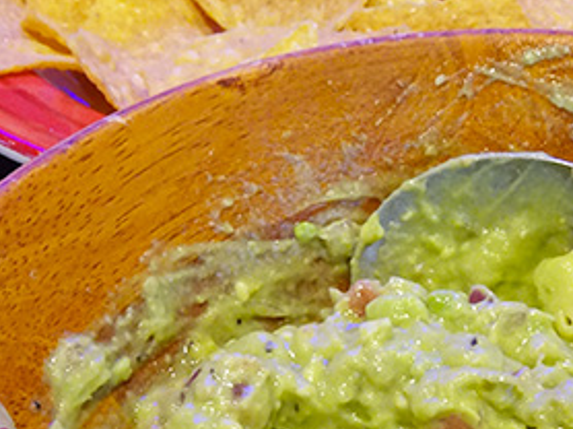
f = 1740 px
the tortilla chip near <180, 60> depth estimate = 43.6 cm
